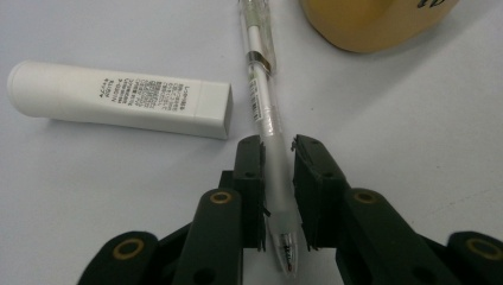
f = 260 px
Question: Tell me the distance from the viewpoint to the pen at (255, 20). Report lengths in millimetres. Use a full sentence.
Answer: From the lens, the pen at (255, 20) is about 131 millimetres away.

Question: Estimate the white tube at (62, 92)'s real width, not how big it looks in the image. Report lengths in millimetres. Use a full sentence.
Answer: The width of the white tube at (62, 92) is 22 millimetres.

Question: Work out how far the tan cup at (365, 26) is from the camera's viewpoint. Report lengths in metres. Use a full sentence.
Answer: Measured from the camera, the tan cup at (365, 26) is 0.109 metres away.

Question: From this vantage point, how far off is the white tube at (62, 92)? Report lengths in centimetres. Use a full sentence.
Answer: From the lens, the white tube at (62, 92) is about 10.3 centimetres away.

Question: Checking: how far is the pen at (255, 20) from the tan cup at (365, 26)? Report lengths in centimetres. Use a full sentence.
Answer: As the crow flies, the pen at (255, 20) to the tan cup at (365, 26) is 5.3 centimetres.

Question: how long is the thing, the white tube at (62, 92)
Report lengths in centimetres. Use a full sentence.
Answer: End to end, the white tube at (62, 92) spans about 9.0 centimetres.

